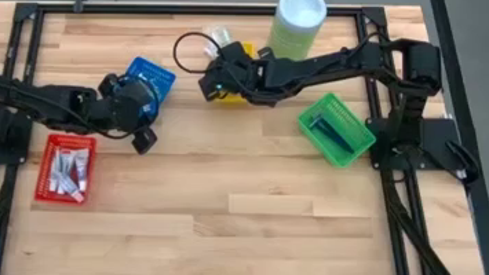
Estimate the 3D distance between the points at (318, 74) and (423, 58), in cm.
16.4
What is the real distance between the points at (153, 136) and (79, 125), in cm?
16.1
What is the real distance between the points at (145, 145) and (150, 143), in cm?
1.2
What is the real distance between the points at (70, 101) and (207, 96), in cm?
31.7
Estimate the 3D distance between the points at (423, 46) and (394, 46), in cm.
4.2
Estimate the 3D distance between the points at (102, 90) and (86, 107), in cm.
15.3
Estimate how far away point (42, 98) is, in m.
0.761
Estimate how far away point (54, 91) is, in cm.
77.7
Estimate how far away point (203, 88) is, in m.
0.972
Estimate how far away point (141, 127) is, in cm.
89.7
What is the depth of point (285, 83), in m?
0.799
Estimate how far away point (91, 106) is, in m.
0.790
